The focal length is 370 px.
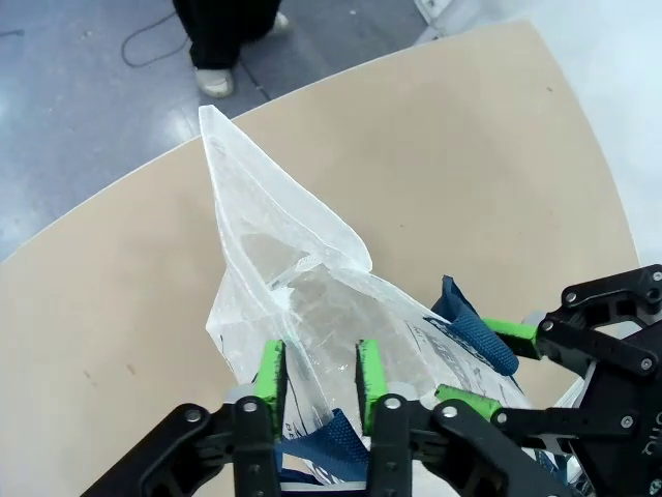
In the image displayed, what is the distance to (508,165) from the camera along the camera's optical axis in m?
0.50

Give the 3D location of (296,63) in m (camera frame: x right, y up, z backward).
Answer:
(-0.183, 0.876, -1.430)

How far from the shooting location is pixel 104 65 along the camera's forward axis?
1193mm

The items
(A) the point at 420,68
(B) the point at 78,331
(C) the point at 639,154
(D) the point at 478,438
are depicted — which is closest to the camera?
(D) the point at 478,438

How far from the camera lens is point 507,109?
507 millimetres

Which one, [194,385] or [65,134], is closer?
[194,385]

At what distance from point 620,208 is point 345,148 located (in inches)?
21.93

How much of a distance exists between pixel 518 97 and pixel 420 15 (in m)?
1.52

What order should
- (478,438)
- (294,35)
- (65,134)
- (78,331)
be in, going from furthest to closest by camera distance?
(294,35) > (65,134) > (78,331) > (478,438)

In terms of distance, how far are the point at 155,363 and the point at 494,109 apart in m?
0.58

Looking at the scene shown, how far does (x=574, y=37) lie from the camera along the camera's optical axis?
958 mm

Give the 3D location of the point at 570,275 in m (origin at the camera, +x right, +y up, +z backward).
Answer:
(0.374, -0.012, -0.526)

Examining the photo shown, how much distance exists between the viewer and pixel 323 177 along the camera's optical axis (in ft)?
1.41

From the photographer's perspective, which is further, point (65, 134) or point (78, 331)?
point (65, 134)

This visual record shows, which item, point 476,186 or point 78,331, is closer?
point 78,331

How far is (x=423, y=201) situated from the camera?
0.46 metres

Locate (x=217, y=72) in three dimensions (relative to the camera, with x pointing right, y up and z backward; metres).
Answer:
(-0.458, 0.737, -1.229)

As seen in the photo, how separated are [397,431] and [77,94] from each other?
1.72 m

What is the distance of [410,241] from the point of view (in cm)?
45.3

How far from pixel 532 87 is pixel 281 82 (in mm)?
1148

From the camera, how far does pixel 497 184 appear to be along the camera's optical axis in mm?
492

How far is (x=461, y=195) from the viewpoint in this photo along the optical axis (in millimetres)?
476

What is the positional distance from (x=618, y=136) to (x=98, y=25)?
2.18 m
